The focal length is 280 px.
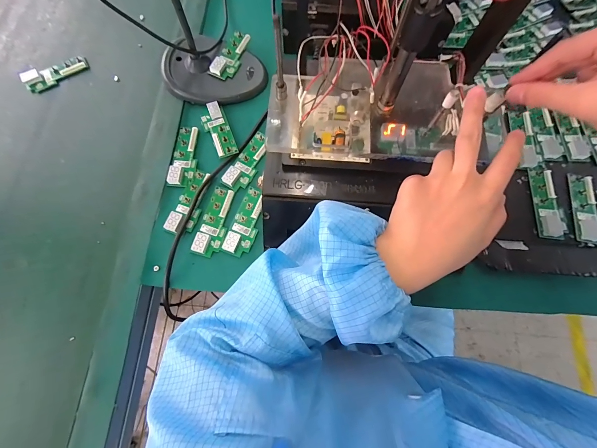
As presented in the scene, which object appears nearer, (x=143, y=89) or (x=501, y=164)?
(x=501, y=164)

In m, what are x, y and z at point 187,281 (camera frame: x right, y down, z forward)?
(-0.147, 0.075, 0.366)

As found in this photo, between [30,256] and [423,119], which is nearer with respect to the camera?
[423,119]

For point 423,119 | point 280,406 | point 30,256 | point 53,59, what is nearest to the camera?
point 280,406

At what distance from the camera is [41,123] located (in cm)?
44.5

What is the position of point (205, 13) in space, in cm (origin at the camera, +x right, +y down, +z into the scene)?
(-16.8, -38.0, 50.1)

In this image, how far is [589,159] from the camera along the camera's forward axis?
396mm

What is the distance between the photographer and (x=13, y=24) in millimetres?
509

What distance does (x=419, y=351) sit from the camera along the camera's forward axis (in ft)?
1.64

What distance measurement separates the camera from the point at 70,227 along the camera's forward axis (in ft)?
1.28

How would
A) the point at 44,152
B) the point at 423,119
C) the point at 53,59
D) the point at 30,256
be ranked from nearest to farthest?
the point at 423,119 < the point at 30,256 < the point at 44,152 < the point at 53,59

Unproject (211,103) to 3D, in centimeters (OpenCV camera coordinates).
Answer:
(-13.7, -19.0, 43.7)

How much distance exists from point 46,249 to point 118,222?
0.10 metres

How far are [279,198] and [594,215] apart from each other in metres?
0.41

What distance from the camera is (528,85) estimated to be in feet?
0.75

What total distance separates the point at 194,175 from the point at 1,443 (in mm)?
403

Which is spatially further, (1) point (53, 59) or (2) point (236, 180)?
(1) point (53, 59)

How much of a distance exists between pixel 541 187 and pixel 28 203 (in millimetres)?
720

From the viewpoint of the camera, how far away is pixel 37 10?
0.52 m

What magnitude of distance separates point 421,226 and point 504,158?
0.305 ft

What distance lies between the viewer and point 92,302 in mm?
362

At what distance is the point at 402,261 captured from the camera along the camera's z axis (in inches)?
8.68

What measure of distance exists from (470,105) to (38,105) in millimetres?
620
